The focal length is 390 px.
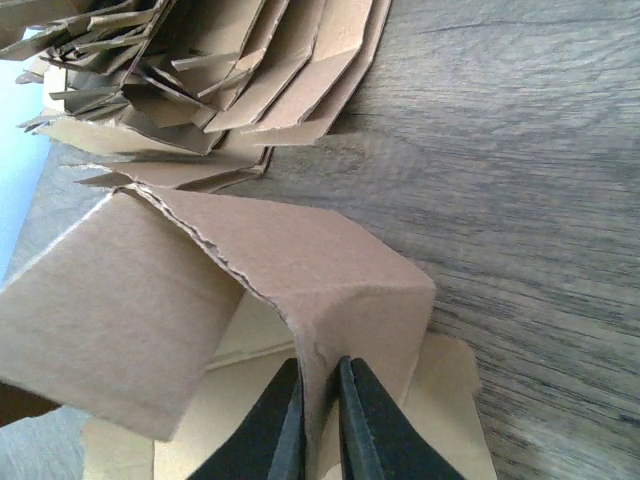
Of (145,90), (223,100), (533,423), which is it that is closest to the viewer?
(533,423)

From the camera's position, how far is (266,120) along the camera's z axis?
0.209 meters

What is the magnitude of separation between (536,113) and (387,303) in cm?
9.7

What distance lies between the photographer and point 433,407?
145 millimetres

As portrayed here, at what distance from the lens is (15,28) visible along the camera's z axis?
0.724 ft

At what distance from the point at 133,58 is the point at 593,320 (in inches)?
11.44

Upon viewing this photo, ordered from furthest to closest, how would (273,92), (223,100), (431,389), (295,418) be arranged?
1. (223,100)
2. (273,92)
3. (431,389)
4. (295,418)

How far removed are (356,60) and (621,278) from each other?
156mm

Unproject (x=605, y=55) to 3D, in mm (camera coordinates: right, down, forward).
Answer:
(103, -66, 138)

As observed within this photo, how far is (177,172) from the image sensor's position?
0.766ft

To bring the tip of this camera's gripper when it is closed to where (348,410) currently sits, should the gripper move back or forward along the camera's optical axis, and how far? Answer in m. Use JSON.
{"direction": "back", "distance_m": 0.026}

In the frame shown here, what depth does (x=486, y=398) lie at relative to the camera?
0.135 m

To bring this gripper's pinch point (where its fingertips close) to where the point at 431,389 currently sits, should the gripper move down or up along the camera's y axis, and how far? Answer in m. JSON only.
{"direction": "down", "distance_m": 0.022}

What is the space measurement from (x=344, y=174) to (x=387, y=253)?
0.189ft

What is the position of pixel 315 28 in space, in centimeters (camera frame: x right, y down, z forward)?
(-0.2, -12.6, 23.2)

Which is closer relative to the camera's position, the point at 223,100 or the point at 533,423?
the point at 533,423

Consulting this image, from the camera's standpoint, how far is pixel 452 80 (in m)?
0.175

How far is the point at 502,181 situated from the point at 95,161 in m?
0.432

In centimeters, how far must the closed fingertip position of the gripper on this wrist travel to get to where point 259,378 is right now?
11.7

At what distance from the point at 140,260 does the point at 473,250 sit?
118 millimetres

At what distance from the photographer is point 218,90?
24.9 cm

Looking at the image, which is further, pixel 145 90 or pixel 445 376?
pixel 145 90

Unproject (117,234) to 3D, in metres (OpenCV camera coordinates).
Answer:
(-0.049, -0.001, 0.094)

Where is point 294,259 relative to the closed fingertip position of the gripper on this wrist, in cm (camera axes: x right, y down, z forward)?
(-0.8, -2.9, 1.3)

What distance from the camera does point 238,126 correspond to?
21.9cm

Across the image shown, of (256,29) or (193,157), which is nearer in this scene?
(256,29)

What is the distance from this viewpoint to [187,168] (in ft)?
0.795
